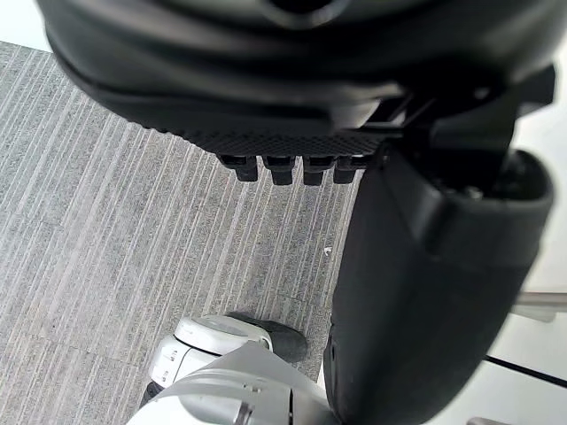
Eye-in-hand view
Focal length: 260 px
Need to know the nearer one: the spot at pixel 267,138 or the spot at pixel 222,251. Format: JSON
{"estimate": "spot at pixel 267,138"}
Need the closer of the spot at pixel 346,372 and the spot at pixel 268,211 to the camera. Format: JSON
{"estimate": "spot at pixel 346,372"}
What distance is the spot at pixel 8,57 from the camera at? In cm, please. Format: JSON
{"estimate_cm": 66.3}
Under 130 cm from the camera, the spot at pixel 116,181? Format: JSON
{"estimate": true}
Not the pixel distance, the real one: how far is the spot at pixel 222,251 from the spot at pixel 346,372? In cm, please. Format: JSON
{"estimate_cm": 57.4}
